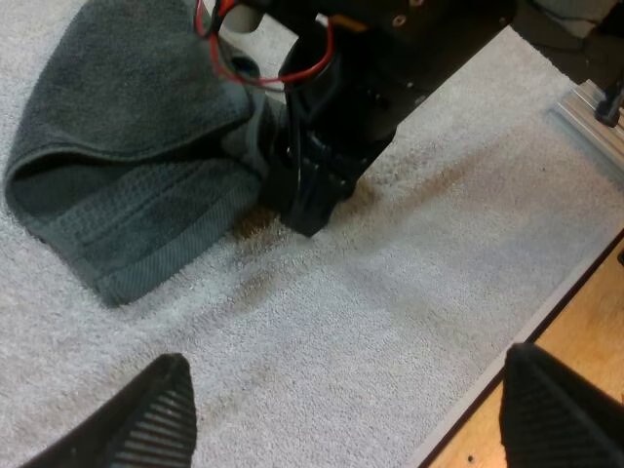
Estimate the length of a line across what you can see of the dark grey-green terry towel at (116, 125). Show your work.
Physical span ~ 15.3 cm
Opposite edges: (50, 57), (222, 234)
Span in pixels = sqrt((222 - 50)**2 + (234 - 57)**2) = 247 px
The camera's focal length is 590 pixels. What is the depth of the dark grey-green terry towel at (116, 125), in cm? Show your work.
Depth = focal length * physical span / span in pixels = 590 * 15.3 / 247 = 36.5 cm
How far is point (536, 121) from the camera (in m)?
0.573
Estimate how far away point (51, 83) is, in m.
0.371
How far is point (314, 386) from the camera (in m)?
0.353
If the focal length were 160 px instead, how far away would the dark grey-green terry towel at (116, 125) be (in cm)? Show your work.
Depth = focal length * physical span / span in pixels = 160 * 15.3 / 247 = 9.9 cm
